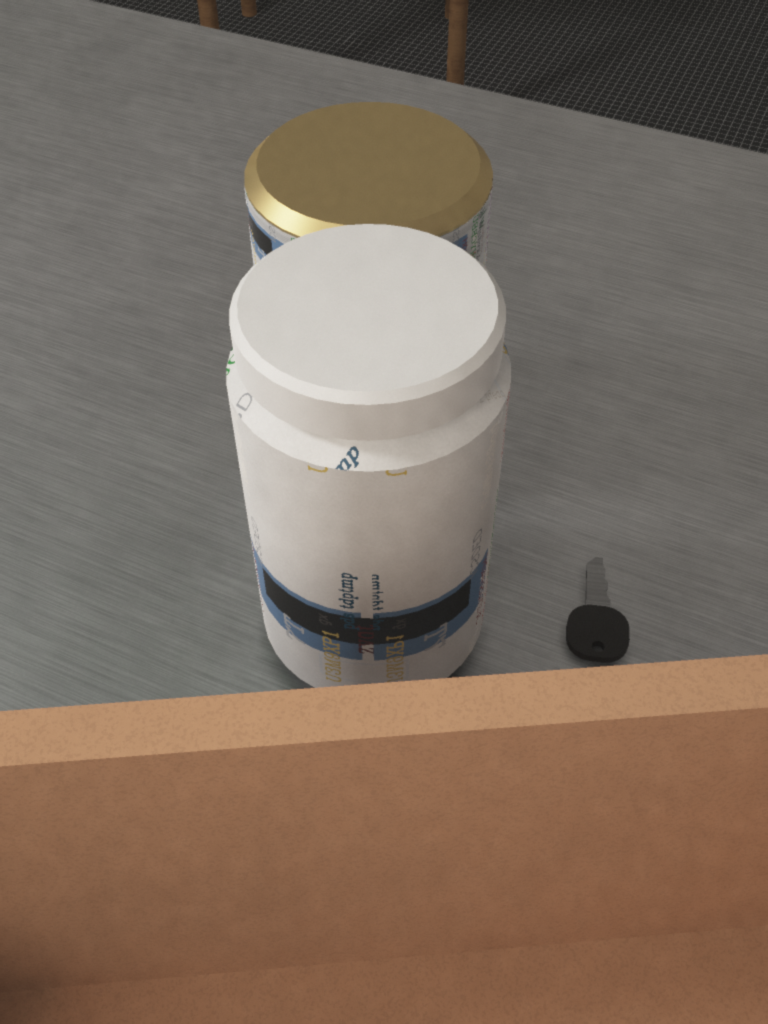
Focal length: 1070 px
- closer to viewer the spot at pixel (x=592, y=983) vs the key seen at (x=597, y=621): the spot at pixel (x=592, y=983)
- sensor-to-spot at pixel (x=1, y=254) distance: 468 mm
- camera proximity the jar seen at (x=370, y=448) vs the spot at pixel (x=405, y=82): the jar seen at (x=370, y=448)
